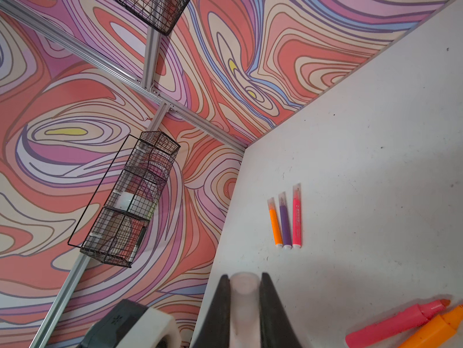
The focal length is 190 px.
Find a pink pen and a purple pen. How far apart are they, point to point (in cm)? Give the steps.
Pink pen: pixel (297, 207), depth ≈ 41.7 cm
Purple pen: pixel (287, 239), depth ≈ 40.2 cm
Gap across the image ≈ 6.6 cm
Depth gap = 41.7 − 40.2 = 1.5 cm
Total distance = √(gap across the image² + depth gap²) = √(6.6² + 1.5²) = 6.8 cm
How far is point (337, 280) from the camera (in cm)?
29.1
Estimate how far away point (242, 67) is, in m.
0.58
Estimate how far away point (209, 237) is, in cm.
76.0
